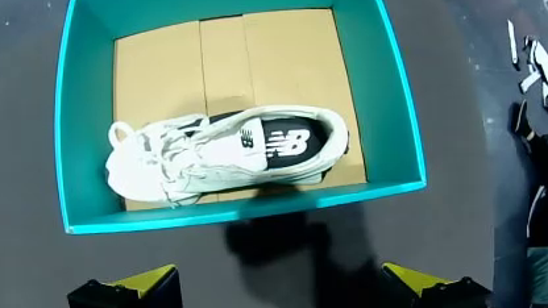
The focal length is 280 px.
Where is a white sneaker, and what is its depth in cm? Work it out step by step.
Position in the image: (178, 159)
Opposite edges: (223, 116), (231, 186)
Size in pixels = sqrt((231 - 223)^2 + (186 - 116)^2) = 70 px
Actual size: about 7.1 cm
Depth = focal length * actual size / size in pixels = 280 * 7.1 / 70 = 28.4 cm
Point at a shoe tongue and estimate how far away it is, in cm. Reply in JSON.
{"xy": [240, 149], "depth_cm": 27.1}
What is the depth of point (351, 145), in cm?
39.0
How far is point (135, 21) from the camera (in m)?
0.331
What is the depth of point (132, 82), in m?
0.358
